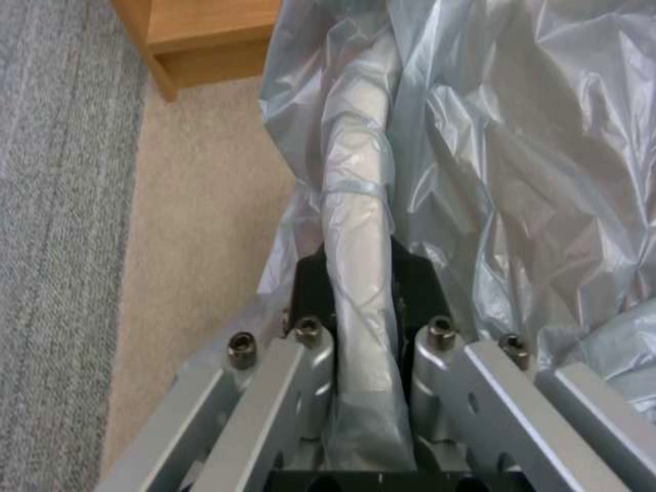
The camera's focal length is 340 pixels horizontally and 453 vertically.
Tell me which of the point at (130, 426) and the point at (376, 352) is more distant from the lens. the point at (130, 426)
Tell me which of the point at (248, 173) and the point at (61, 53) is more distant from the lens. the point at (61, 53)
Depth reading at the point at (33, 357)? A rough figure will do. ~35 cm
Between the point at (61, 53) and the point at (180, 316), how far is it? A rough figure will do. ~36 cm
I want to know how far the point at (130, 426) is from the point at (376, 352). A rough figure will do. ~32 cm
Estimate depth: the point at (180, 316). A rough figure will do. ~35 cm
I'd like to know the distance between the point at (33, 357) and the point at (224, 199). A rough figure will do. ~23 cm
